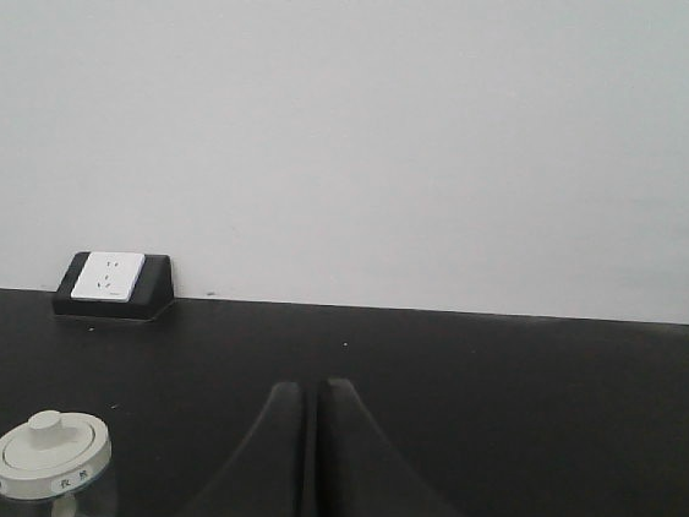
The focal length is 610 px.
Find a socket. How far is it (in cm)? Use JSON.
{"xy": [113, 283], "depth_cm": 87.9}
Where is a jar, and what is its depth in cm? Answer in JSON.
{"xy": [52, 485], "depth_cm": 41.1}
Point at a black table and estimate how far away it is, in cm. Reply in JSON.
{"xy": [531, 404], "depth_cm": 64.1}
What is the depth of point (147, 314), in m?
0.855
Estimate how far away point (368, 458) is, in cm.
8.8
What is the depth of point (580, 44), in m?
0.735
